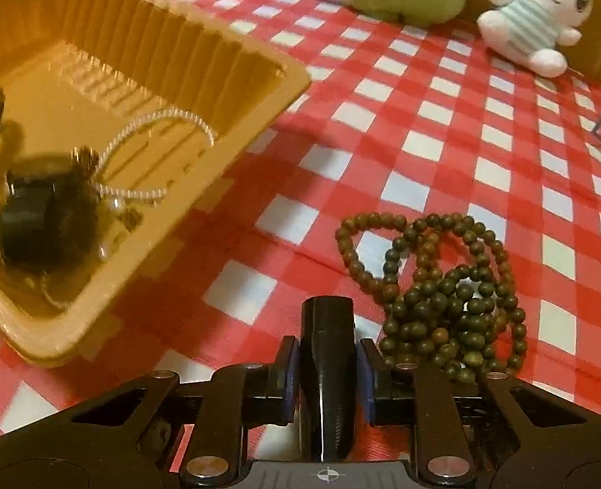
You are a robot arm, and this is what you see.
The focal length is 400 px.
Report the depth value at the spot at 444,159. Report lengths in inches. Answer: roughly 10.8 in
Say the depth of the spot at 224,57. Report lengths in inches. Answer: roughly 9.5 in
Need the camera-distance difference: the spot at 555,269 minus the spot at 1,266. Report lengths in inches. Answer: roughly 1.6 in
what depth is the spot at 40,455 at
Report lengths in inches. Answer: roughly 2.1 in
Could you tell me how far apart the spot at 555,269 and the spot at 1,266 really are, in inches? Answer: roughly 12.6 in
